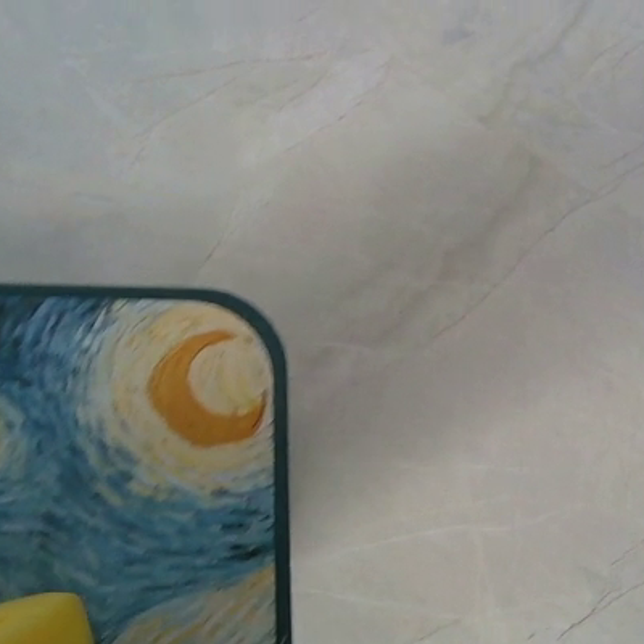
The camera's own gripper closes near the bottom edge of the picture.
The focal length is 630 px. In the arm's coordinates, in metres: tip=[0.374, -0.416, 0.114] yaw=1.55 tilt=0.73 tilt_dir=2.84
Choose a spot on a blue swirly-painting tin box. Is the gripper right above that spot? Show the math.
Blue swirly-painting tin box: at (73, 483)
Spot straight below the gripper: (327, 589)
Gap right in the picture: about -0.050 m
Gap up in the picture: about 0.021 m
Picture right, in the arm's axes = (cos(yaw), sin(yaw)) = (cos(1.55), sin(1.55)) = (0.021, 1.000)
Picture up, in the arm's axes = (-sin(yaw), cos(yaw)) = (-1.000, 0.021)
Move = gap right * picture right + gap up * picture up = -0.050 * (0.021, 1.000) + 0.021 * (-1.000, 0.021) = (-0.022, -0.050) m
Target = tip + move = (0.374, -0.416) + (-0.022, -0.050) = (0.352, -0.466) m
Distance to move = sqrt((-0.022)^2 + (-0.050)^2) = 0.055 m
Lined up (within 0.02 m)? 0.055 >= 0.02, so no
